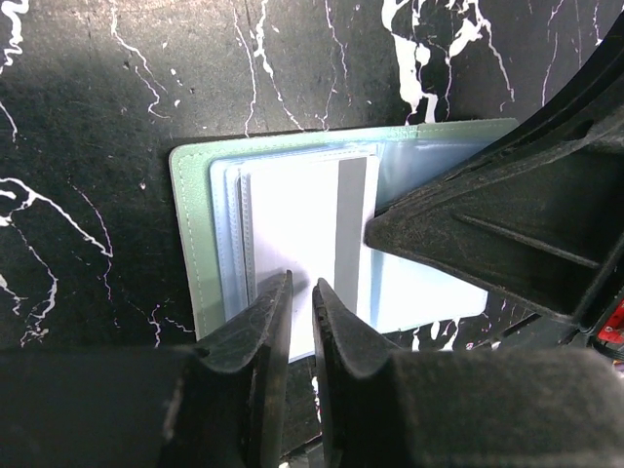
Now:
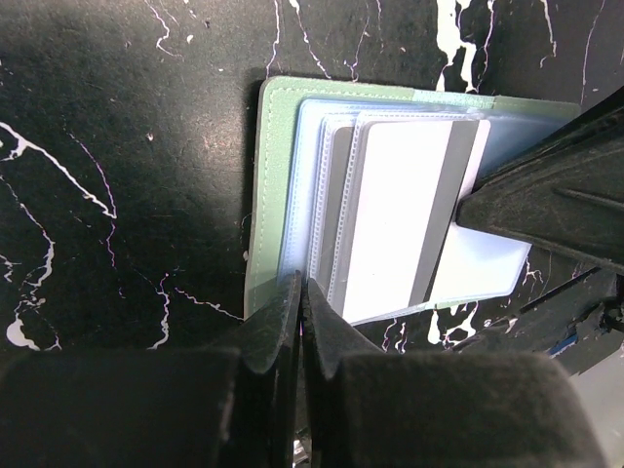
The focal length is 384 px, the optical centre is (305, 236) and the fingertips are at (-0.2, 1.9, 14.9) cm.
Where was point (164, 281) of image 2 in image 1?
[155, 311]
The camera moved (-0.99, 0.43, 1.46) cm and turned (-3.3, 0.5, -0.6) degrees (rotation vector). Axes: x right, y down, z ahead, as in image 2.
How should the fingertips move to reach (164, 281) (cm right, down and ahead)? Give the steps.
Match in image 1: (155, 311)
Lens distortion: small
Corrected for the turn = (155, 311) rotated by (3.3, -0.5, 0.6) degrees = (152, 287)
Disparity in x = 152 - 164 = -12 px
Pixels from centre = 152 - 305 = -153 px
Depth = (focal length * move right - pixels from centre * move ahead) / disparity = (384 * (-0.99) - (-153) * 1.46) / (-12) = (-380.16 - (-223.38)) / (-12) = -156.78 / (-12) = 13.1 cm
Right of the camera = (x - centre x) * depth / focal length = (164 - 305) * 13.1 / 384 = -4.8 cm
Down from the camera = (y - centre y) * depth / focal length = (281 - 236) * 13.1 / 384 = 1.5 cm
From the fingertips = (right, down, depth) - fingertips = (-4.8, 1.5, 13.1) - (-0.2, 1.9, 14.9) = (-4.6, -0.4, -1.8) cm
Would closing now pinch that exact spot? maybe
